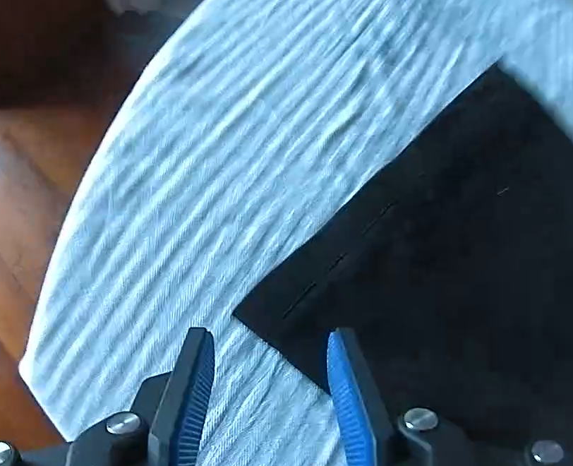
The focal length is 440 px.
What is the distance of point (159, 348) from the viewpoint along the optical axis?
169mm

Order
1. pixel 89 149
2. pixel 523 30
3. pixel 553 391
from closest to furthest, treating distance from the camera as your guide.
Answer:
pixel 553 391 < pixel 523 30 < pixel 89 149

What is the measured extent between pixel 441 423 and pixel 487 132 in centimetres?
18.1

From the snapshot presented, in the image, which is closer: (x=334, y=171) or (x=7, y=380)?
(x=334, y=171)

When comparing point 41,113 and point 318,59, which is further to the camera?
point 41,113

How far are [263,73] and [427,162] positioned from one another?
96 millimetres

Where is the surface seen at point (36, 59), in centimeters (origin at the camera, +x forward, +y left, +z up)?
(117.5, 81.1, 57.0)

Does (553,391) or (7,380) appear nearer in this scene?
(553,391)

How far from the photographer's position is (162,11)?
131.2cm

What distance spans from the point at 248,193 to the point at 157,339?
0.074 metres

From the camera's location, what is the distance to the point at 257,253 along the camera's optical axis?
0.602 feet

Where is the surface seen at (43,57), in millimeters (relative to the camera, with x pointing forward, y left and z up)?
(1190, 793, 580)

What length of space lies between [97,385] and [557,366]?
0.206 m

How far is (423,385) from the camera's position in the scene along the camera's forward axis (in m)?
0.165

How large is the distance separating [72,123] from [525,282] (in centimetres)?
124.8

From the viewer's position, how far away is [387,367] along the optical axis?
16.8 cm

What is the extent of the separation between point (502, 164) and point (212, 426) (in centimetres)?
18.6

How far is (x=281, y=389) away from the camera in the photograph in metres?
0.165

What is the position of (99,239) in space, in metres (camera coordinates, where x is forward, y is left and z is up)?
(0.184, 0.084, -0.003)

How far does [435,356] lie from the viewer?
0.556 ft

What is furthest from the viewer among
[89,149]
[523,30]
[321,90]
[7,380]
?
[89,149]

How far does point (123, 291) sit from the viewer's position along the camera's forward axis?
0.578ft

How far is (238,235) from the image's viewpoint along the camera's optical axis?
7.32 inches
